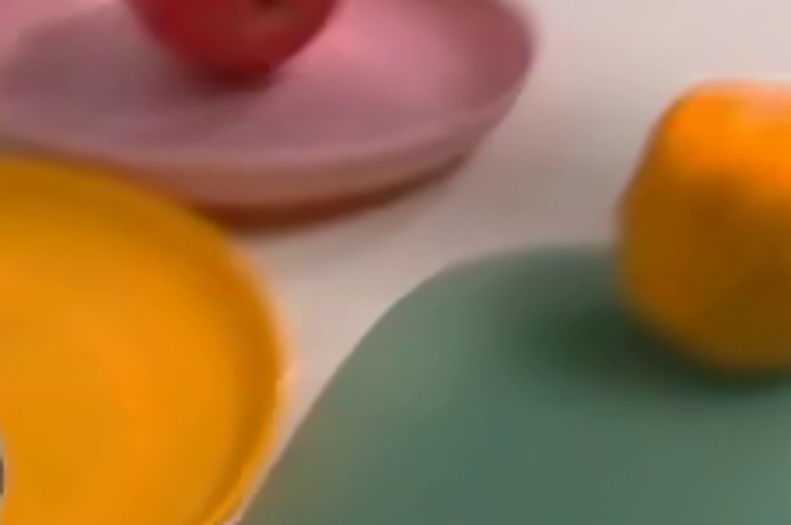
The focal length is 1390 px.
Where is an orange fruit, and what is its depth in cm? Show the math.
Position in the image: (761, 215)
Edges: (761, 85), (761, 372)
Apparent size = 372 - 85 = 287 px
True size ≈ 7.1 cm
Depth = focal length · true size / apparent size = 1390 · 7.1 / 287 = 34.4 cm
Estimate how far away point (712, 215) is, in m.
0.319
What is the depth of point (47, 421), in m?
0.331
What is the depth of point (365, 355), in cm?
35.5
